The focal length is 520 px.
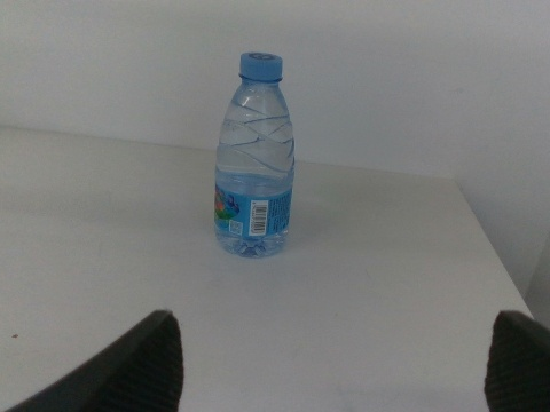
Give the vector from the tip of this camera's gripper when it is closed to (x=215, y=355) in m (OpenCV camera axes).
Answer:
(-0.053, 0.066, 0.228)

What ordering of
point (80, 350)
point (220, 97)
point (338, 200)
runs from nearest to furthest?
1. point (80, 350)
2. point (338, 200)
3. point (220, 97)

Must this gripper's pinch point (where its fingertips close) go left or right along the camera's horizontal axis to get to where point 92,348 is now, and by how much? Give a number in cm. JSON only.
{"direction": "left", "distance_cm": 13.1}

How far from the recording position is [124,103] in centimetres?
62.8

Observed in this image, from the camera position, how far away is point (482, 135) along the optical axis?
2.053 ft

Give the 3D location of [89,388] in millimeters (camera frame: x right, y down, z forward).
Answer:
(-29, 29, 84)

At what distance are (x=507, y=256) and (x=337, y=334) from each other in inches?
16.89

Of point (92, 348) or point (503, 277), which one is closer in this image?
point (92, 348)

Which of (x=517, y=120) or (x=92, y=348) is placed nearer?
(x=92, y=348)

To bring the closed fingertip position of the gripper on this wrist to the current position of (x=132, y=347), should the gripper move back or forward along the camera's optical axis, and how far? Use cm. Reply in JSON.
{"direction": "back", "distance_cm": 2.1}

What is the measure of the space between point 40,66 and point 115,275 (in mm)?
324

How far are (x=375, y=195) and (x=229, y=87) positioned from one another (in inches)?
8.39

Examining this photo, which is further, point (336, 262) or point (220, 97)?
point (220, 97)

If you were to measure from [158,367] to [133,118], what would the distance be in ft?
1.868

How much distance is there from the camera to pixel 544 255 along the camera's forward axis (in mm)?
684

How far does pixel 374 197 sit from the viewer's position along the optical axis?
59.9cm

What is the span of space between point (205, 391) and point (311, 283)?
143 mm

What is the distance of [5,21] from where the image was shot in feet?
1.938

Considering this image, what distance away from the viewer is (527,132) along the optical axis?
0.619 meters

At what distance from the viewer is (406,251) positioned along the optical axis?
1.620ft

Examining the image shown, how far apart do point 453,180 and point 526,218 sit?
116 mm

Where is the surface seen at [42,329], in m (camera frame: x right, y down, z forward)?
(-0.154, 0.082, 0.355)

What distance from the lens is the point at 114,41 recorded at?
594 millimetres

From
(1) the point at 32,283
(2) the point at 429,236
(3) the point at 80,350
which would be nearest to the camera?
(3) the point at 80,350

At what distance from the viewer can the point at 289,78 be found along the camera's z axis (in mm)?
607

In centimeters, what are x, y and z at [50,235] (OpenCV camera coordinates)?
(-19.2, 2.5, 45.9)

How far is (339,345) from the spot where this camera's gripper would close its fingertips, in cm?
25.6
